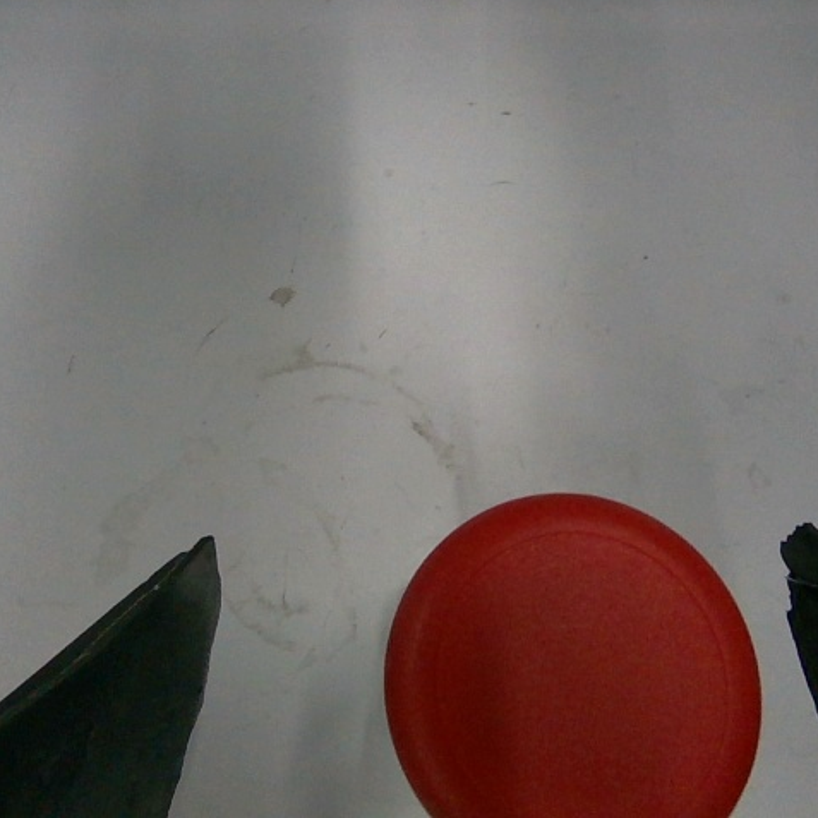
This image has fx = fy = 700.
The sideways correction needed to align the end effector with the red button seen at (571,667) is 0.006 m right.
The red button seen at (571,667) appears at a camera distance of 0.073 m.
